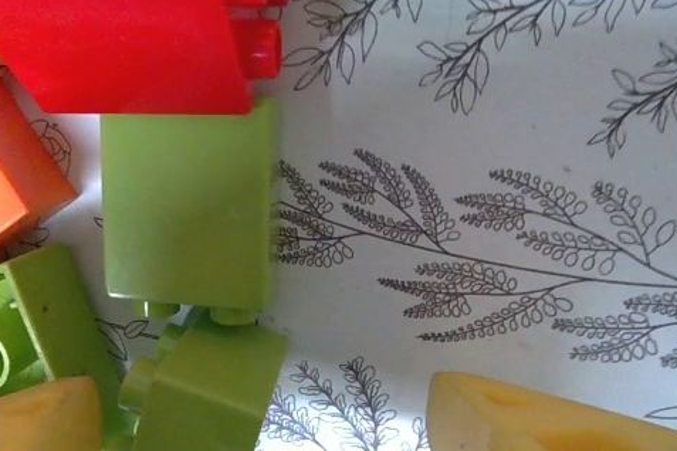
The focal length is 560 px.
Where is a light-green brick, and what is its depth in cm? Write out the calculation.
Pixel: (197, 440)
Edges: (127, 408), (255, 450)
Apparent span = √((255 - 127)² + (450 - 408)²) = 135 px
Physical span ≈ 2.3 cm
Distance = focal length · physical span / apparent span = 560 · 2.3 / 135 = 9.5 cm
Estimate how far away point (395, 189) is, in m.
0.108
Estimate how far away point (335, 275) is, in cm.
11.2
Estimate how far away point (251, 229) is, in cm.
9.8
